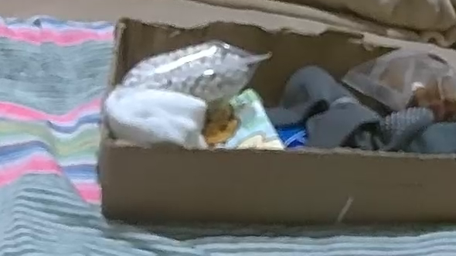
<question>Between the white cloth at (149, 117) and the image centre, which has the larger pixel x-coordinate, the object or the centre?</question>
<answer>The centre</answer>
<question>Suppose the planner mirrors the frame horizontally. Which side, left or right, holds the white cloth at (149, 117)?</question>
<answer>Right</answer>
